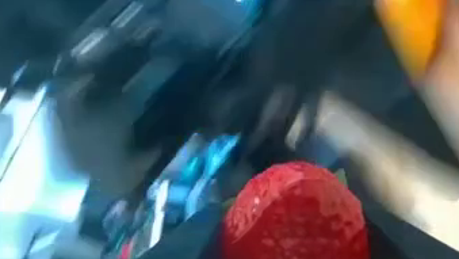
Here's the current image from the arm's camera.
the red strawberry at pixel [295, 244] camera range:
87 mm
